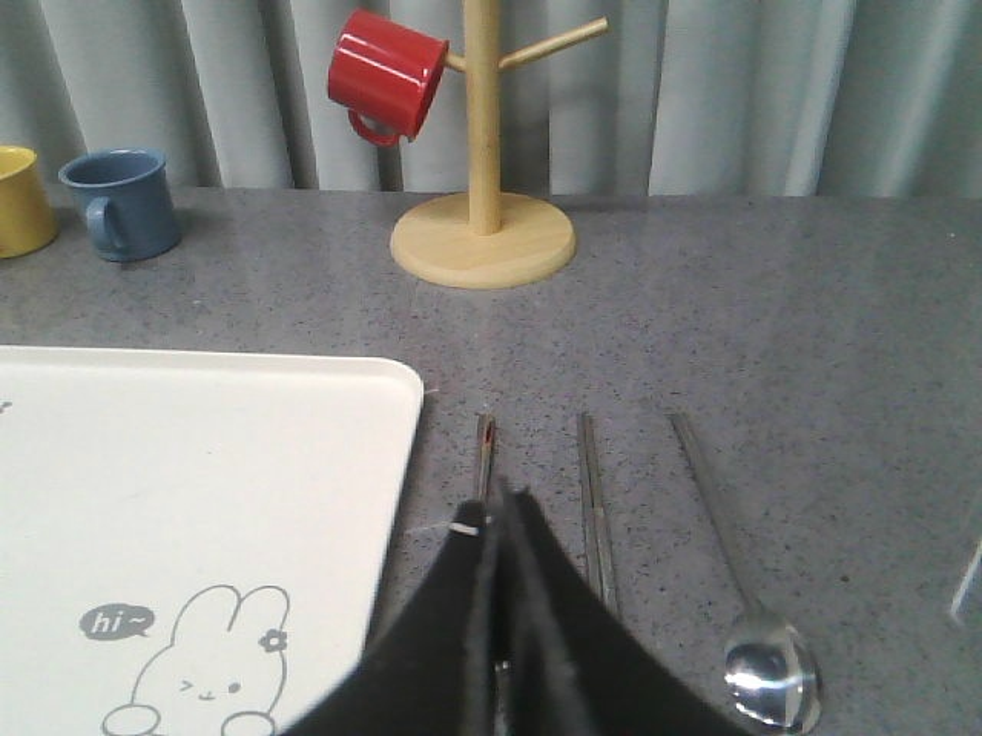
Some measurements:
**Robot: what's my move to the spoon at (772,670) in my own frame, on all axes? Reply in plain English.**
The gripper-frame move from the fingertips to the spoon at (772,670) is 11.0 cm right, 15.6 cm down and 14.4 cm forward.

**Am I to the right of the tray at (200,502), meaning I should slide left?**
Yes

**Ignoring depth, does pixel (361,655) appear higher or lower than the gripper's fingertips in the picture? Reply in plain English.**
In the picture, pixel (361,655) appears lower than the gripper's fingertips.

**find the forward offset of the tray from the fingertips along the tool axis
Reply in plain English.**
For the fingertips to be even with the tray, the arm must advance 23.3 cm.

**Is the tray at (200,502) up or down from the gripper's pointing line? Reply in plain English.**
To aim directly at the tray at (200,502), the end effector must shift, in its own frame, down.

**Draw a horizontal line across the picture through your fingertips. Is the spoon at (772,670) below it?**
Yes.

